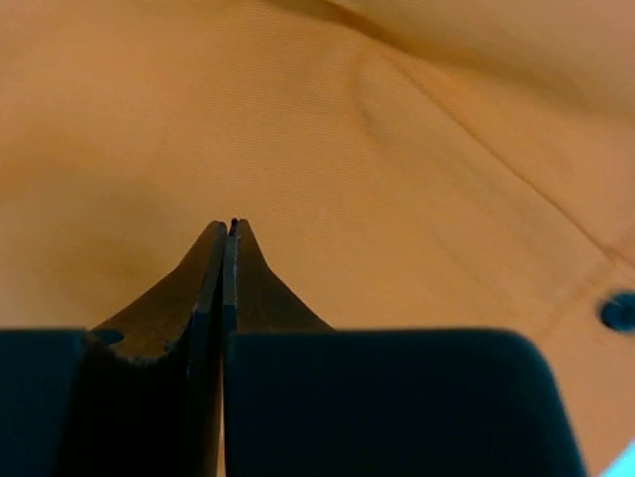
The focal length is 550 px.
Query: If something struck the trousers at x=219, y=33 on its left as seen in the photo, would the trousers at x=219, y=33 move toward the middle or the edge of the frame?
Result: The middle.
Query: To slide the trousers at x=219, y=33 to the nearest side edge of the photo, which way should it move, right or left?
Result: Left.
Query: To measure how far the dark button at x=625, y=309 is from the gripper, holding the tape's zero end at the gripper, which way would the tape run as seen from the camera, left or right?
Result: Right.
